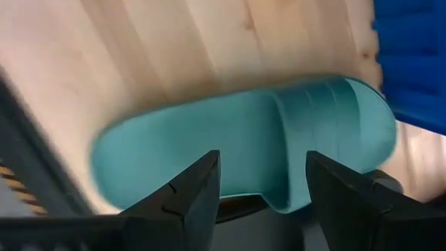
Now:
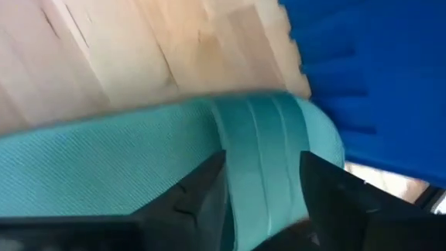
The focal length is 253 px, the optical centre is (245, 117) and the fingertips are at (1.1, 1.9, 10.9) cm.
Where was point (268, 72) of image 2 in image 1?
[339, 30]
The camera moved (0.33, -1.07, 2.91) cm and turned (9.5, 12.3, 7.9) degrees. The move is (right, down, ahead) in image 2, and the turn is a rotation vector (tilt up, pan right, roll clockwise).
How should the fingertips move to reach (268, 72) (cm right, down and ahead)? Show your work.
Match in image 1: (339, 30)
Lens distortion: small
Without the rotation = (339, 30) rotated by (-9.5, -12.3, -7.9) degrees = (270, 70)
Shift in x = 270 - 268 = 2 px, too small to triangulate
Depth by eye ≈ 20.3 cm
Right of the camera = (x - centre x) × depth / focal length = (268 - 245) × 20.3 / 253 = 1.8 cm
Down from the camera = (y - centre y) × depth / focal length = (72 - 117) × 20.3 / 253 = -3.6 cm
Offset = (right, down, depth) - fingertips = (1.8, -3.6, 20.3) - (1.1, 1.9, 10.9) = (0.7, -5.5, 9.4) cm
Would closing now pinch that exact spot? no
